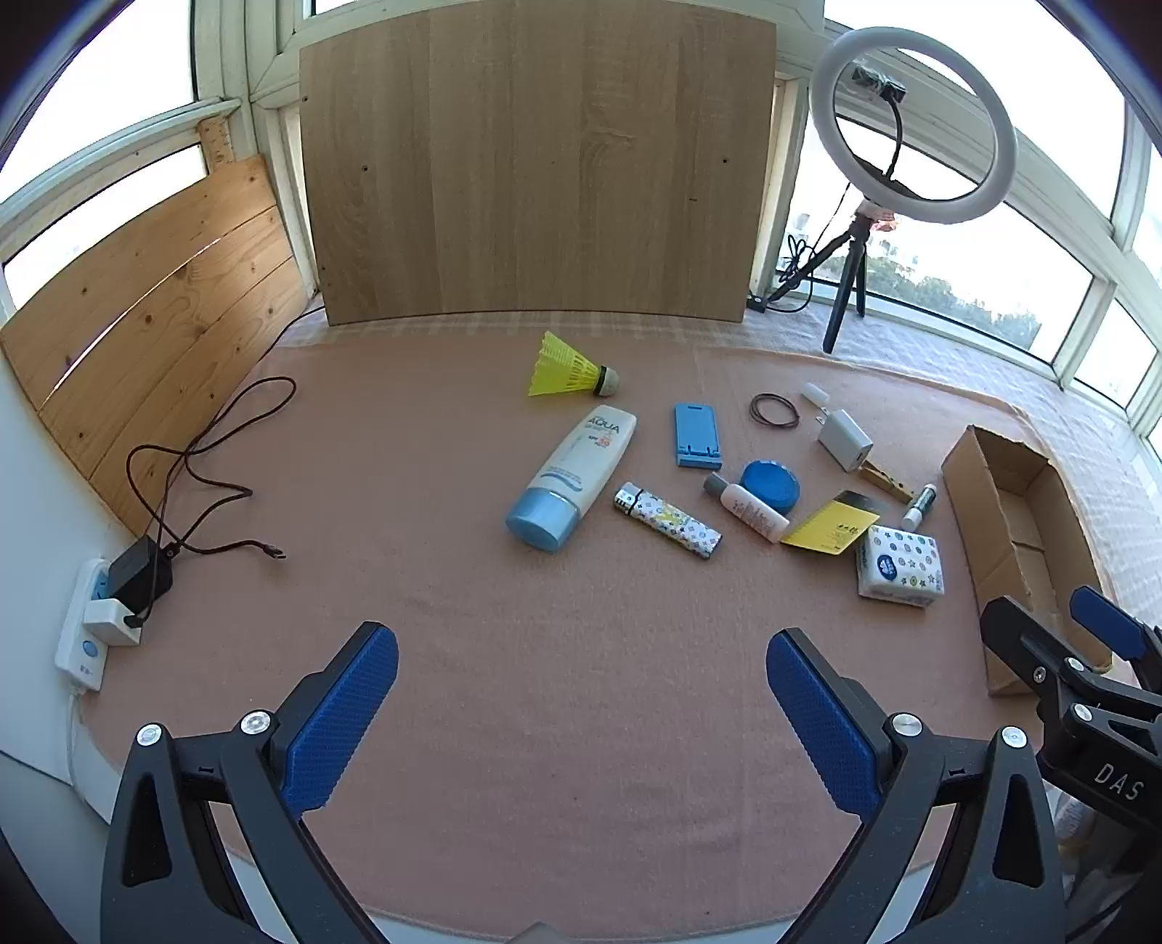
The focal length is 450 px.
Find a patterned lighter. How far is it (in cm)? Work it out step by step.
Location: (631, 499)
Endpoints: (617, 491), (715, 547)
Size in the image = √((715 − 617)² + (547 − 491)²) = 113 px
Physical size ≈ 8.1 cm
Depth = focal length × physical size / size in the image = 450 × 8.1 / 113 = 32.3 cm
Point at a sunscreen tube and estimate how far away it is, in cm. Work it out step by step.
Location: (582, 463)
Endpoints: (549, 457), (598, 492)
Size in the image = √((598 − 549)² + (492 − 457)²) = 60 px
Physical size ≈ 4.4 cm
Depth = focal length × physical size / size in the image = 450 × 4.4 / 60 = 33.0 cm
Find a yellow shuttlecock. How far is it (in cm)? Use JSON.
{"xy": [563, 372], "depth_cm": 38.0}
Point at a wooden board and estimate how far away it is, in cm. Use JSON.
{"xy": [498, 155], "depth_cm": 38.2}
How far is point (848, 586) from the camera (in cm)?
28.9
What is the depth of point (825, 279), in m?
0.596
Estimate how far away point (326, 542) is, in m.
0.304
